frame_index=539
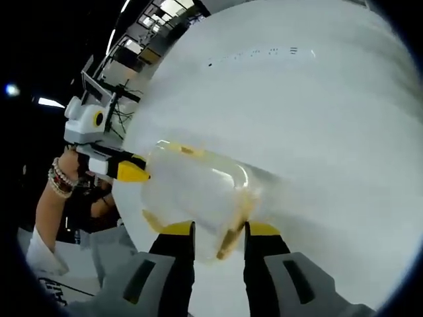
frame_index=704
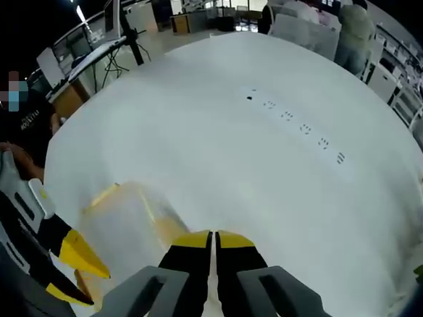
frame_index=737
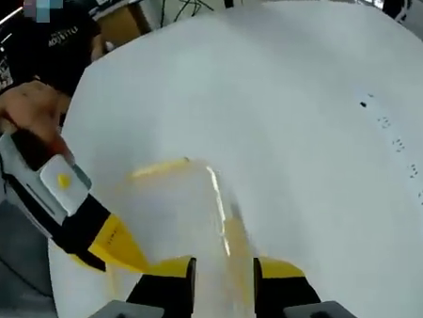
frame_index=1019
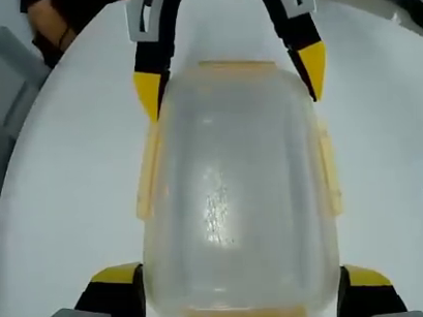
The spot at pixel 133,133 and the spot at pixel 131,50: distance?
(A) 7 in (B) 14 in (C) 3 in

A

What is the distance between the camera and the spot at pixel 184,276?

5 in

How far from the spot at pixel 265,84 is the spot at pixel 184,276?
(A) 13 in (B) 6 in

B

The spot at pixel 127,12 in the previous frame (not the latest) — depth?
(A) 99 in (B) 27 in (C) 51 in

C

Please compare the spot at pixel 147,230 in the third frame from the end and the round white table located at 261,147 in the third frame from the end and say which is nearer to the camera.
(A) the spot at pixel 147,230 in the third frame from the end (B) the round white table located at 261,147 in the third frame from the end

A

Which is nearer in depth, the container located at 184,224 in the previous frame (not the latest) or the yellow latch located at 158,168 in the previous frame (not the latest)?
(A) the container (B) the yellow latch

A

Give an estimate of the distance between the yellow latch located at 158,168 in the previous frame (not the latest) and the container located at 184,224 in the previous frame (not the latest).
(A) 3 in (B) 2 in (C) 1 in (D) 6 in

A

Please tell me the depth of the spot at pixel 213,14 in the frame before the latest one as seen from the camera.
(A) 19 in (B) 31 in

A

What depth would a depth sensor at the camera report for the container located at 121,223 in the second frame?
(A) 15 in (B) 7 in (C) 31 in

B

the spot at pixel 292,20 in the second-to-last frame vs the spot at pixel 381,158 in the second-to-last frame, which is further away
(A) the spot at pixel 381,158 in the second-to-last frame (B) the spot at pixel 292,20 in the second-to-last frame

B

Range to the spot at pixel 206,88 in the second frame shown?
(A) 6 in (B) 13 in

B

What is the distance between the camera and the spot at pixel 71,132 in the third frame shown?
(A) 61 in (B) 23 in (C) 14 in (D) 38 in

C

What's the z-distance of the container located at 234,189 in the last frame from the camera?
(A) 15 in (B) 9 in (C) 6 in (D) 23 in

C

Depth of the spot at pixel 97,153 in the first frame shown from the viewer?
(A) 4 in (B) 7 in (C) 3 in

B

